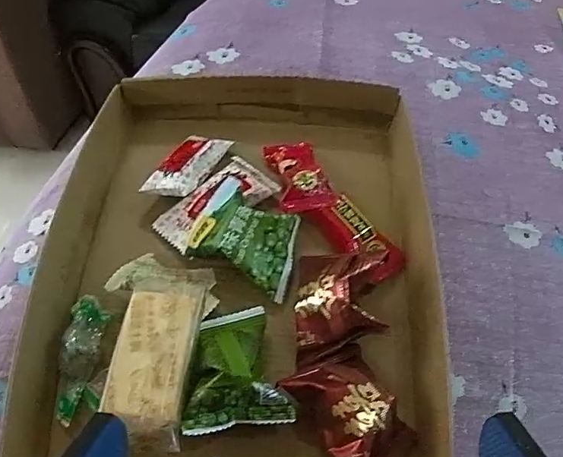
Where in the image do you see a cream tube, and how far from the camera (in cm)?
cream tube not found
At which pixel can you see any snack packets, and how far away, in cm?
column 232, row 323, 23 centimetres
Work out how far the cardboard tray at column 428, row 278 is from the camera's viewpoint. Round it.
23 centimetres
